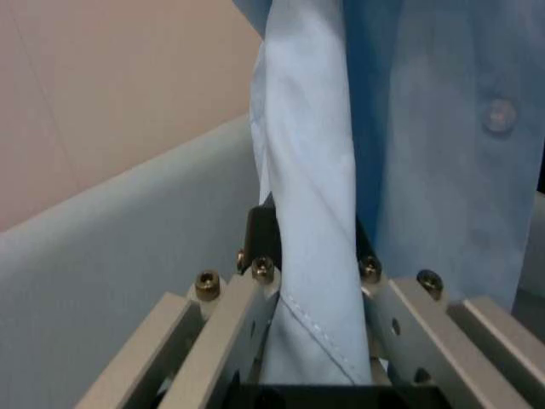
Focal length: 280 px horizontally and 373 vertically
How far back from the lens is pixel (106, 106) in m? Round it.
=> 0.57
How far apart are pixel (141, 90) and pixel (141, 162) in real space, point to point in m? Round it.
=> 0.12
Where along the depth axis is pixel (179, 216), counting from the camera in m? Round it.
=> 0.61
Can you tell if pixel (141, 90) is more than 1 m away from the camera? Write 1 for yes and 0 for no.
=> 0
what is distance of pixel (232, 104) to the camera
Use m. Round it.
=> 0.77
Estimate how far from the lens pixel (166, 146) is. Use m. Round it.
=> 0.66
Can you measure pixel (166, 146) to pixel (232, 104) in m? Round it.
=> 0.21
